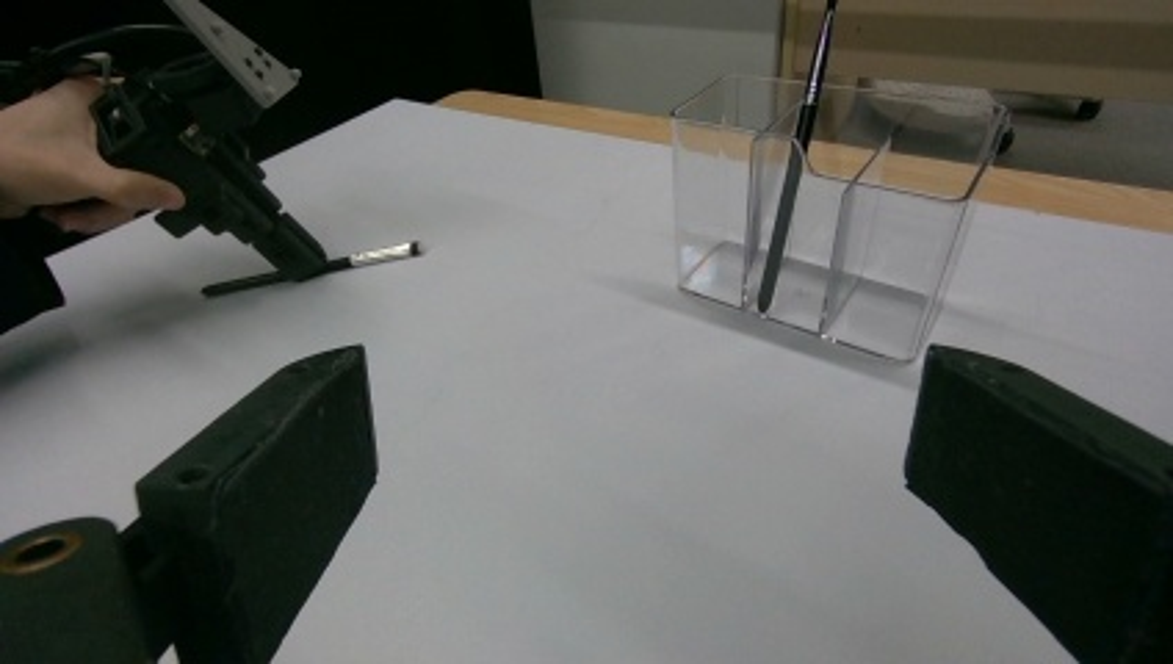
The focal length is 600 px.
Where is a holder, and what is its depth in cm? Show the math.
Location: (897, 159)
Endpoints: (673, 152), (962, 237)
Size in the image = √((962 - 673)² + (237 - 152)²) = 301 px
True size ≈ 12.7 cm
Depth = focal length × true size / size in the image = 600 × 12.7 / 301 = 25.3 cm
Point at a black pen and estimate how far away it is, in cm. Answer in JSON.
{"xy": [809, 112], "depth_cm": 28.1}
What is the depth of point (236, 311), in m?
0.38
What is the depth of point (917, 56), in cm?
126.1
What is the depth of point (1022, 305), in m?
0.30
